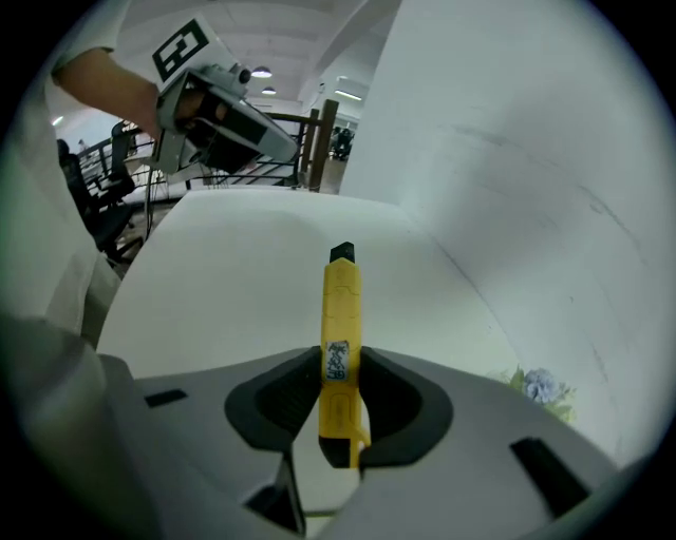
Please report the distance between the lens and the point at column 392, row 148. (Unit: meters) ~0.497 meters
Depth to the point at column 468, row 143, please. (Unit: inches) ~10.0 inches
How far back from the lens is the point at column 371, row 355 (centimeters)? ~9.7 centimeters
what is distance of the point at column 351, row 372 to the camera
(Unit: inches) ~4.0 inches
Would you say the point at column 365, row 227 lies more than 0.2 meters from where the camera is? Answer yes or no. yes
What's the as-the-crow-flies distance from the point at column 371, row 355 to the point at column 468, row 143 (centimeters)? ~47.4 centimeters
